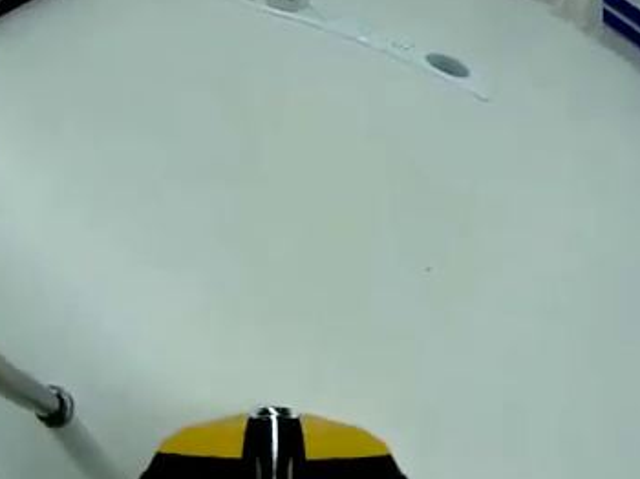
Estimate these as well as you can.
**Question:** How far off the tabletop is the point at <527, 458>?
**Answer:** 0 in

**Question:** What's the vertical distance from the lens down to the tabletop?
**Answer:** 6 in

